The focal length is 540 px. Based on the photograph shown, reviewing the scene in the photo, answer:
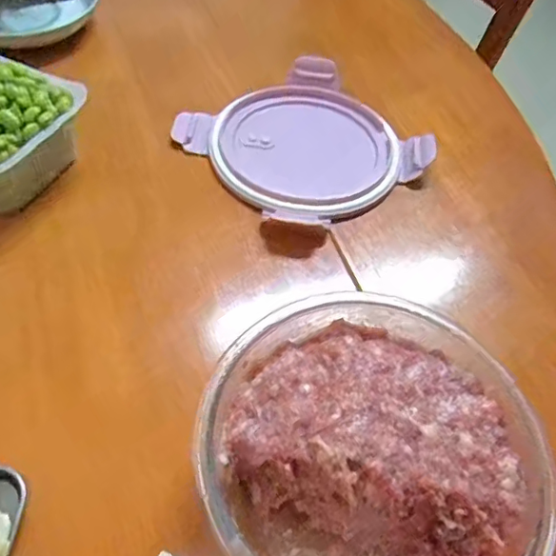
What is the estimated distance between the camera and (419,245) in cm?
41.3

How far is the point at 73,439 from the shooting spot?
1.014ft

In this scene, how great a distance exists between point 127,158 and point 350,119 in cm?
20.4

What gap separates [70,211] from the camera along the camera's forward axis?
0.409 metres

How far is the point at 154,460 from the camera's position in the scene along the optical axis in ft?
1.009

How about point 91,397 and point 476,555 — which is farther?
point 91,397

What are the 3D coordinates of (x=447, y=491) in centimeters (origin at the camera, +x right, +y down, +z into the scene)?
(7.9, 9.9, 25.1)

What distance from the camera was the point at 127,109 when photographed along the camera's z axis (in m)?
0.478

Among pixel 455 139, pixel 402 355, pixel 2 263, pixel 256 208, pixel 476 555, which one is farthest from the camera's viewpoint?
pixel 455 139

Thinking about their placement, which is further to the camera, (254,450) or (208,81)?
(208,81)

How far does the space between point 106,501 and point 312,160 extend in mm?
306

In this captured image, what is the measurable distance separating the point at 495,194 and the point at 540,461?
24.1 cm

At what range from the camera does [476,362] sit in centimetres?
28.9

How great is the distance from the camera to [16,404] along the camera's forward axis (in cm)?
31.8

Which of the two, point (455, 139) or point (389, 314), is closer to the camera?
point (389, 314)

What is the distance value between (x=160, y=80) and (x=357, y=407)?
0.372 metres

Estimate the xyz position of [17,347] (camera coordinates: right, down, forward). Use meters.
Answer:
(-0.164, 0.044, 0.339)

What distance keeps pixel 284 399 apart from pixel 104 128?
0.309 m

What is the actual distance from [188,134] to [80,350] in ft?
0.717

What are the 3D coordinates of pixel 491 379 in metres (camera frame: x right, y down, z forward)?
(0.113, 0.053, 0.284)

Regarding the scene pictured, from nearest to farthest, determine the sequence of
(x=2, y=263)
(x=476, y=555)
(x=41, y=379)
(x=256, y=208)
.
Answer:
(x=476, y=555), (x=41, y=379), (x=2, y=263), (x=256, y=208)

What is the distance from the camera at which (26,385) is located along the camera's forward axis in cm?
32.5

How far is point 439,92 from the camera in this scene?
52.1 cm
